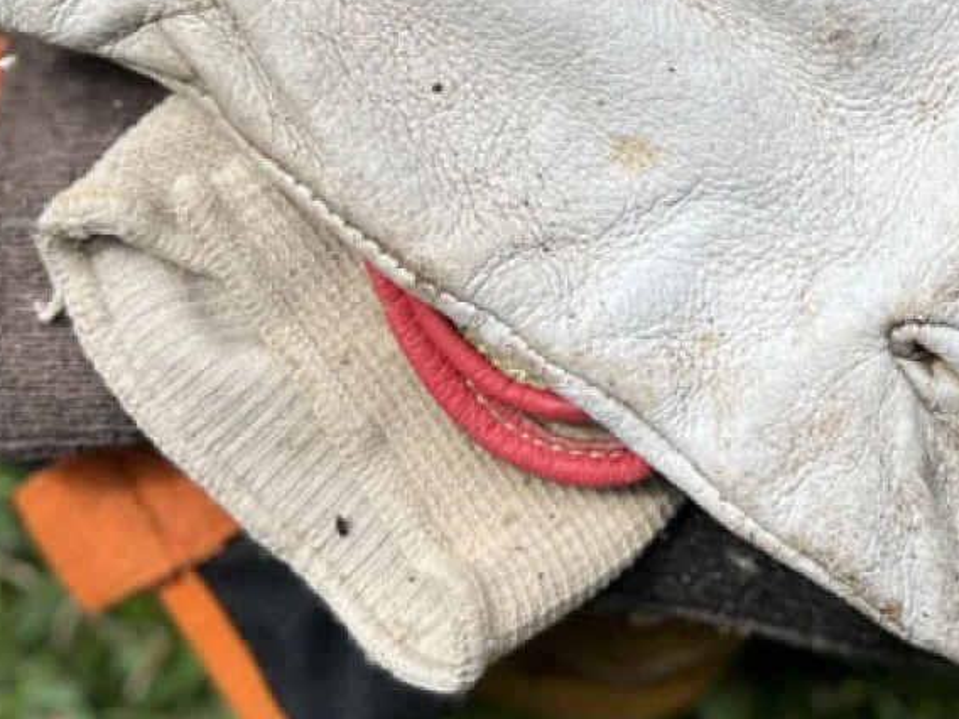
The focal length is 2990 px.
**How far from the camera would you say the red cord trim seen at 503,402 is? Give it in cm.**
About 39.8 cm

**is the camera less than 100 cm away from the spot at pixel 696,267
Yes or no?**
Yes

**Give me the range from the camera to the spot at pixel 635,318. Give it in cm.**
About 38.9 cm

